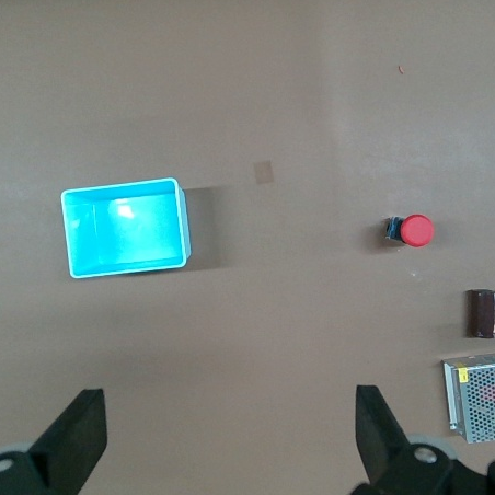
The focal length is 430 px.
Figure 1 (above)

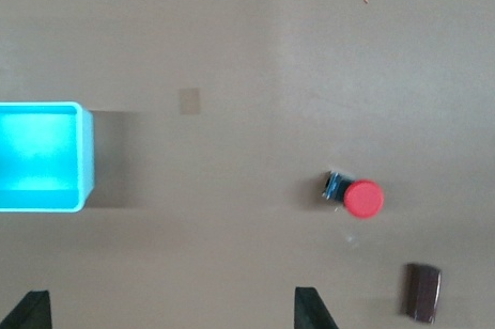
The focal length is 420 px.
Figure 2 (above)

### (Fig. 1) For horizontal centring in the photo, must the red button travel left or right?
left

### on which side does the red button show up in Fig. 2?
right

